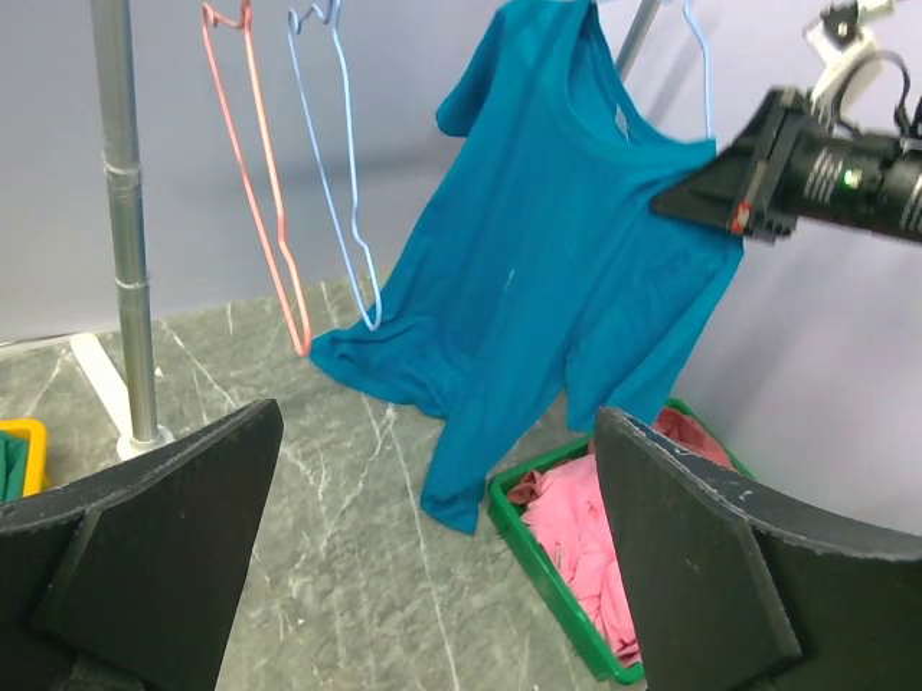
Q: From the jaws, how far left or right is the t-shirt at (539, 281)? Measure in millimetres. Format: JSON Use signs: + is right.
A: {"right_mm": 80}
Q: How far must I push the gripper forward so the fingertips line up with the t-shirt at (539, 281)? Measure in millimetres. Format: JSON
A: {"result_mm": 321}
